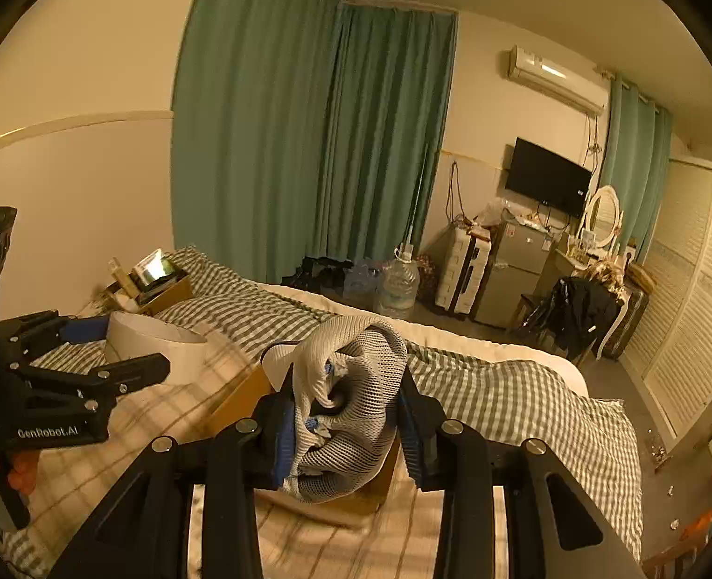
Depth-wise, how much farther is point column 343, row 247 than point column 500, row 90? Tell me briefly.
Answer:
It's 0.9 m farther away.
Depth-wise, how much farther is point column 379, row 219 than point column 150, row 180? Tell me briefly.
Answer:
It's 1.6 m farther away.
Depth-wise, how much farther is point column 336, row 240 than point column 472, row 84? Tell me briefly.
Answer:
It's 0.9 m farther away.
